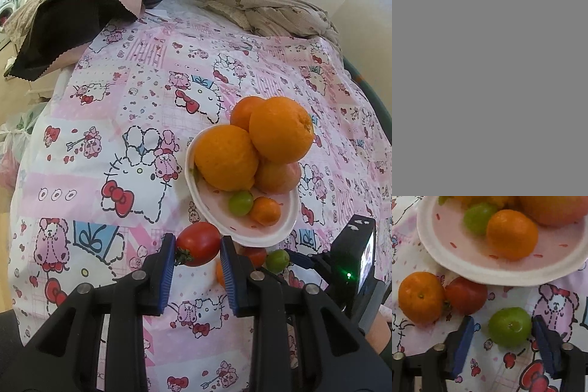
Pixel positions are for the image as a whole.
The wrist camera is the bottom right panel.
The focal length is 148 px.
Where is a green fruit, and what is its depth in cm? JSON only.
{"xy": [510, 326], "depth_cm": 10.0}
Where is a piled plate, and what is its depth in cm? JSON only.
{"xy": [556, 275], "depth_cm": 10.6}
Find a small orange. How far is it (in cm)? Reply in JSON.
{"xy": [421, 297], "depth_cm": 9.8}
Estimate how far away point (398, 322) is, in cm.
11.6
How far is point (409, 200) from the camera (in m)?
0.156
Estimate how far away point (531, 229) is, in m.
0.111
